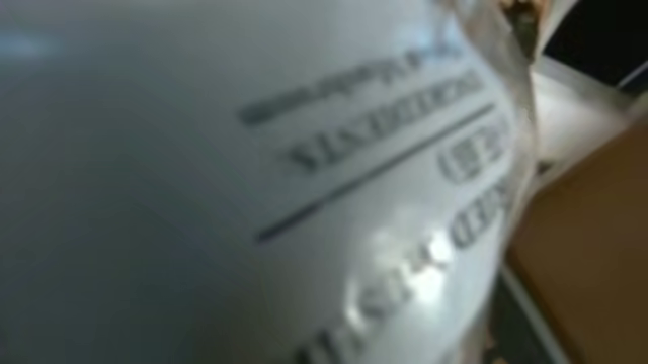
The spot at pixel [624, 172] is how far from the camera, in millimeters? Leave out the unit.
687
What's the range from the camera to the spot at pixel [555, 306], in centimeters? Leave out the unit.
78.2
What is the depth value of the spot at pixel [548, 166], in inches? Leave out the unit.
28.1
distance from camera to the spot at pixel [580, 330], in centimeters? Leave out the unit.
73.8
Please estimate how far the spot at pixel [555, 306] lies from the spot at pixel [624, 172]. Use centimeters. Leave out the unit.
34.3
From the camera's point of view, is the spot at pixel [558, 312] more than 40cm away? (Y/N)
Y
